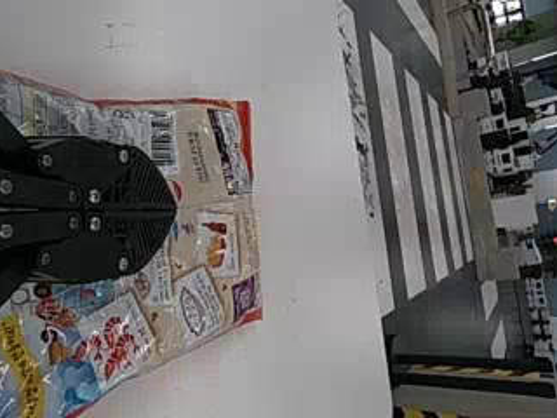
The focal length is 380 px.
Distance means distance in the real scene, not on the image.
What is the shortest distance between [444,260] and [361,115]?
2220mm

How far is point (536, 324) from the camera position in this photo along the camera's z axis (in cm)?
1216.8

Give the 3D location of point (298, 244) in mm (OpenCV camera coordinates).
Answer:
(21, 37, 396)

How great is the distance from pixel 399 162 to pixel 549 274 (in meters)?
12.107

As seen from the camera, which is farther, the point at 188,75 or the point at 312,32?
the point at 312,32

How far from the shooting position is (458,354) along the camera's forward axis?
13.129 ft

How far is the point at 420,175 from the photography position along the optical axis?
3.778 m

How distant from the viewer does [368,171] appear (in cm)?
263.4

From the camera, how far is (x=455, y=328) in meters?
4.080

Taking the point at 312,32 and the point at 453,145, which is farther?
the point at 453,145

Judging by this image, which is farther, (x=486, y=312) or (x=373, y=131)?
(x=486, y=312)

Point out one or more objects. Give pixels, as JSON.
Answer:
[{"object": "bag", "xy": [213, 253]}]

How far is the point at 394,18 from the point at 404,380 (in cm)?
348.0

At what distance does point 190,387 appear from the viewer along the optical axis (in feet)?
0.859

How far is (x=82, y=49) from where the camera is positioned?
236 millimetres

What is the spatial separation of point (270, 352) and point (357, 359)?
177 mm

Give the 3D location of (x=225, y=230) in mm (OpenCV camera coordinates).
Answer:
(-36, 15, 258)

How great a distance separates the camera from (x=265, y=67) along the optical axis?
1.308ft
